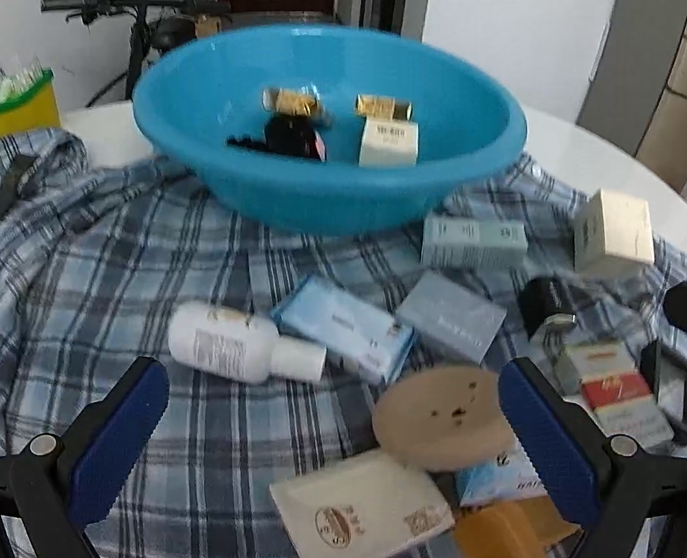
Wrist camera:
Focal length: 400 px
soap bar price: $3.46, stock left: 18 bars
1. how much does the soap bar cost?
$3.46
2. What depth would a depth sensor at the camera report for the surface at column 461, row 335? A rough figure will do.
around 24 centimeters
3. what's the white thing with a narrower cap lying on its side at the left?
a plastic bottle
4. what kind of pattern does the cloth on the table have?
plaid, or checked
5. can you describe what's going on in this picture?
a gripper is reaching over a round table draped with cloth, where small boxes, packets and a bottle are scattered around. a big basin sits further back with a few little items inside. part of a bike is visible in the background.
